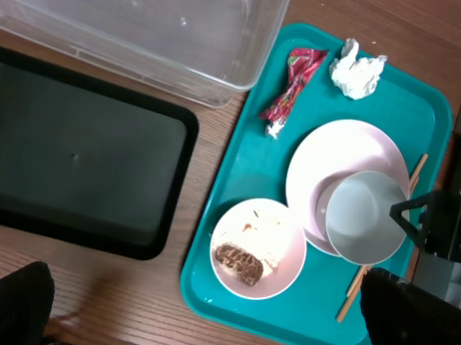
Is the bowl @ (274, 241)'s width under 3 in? no
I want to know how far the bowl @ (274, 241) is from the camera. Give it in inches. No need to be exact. 17 in
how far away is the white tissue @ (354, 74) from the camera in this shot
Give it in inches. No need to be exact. 17 in
